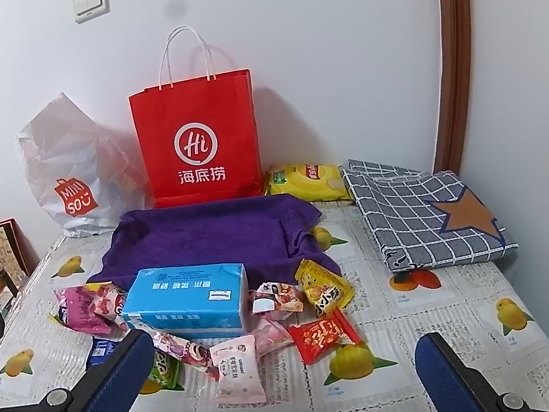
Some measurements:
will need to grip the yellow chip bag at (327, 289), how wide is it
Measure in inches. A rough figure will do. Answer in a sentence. The yellow chip bag at (327, 289) has a width of 2 inches.
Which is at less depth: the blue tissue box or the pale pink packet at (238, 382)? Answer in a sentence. From the camera's viewpoint, the closer of the blue tissue box and the pale pink packet at (238, 382) is the pale pink packet.
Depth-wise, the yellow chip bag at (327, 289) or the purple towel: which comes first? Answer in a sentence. Of the purple towel and the yellow chip bag at (327, 289), the one nearer the lens is the yellow chip bag.
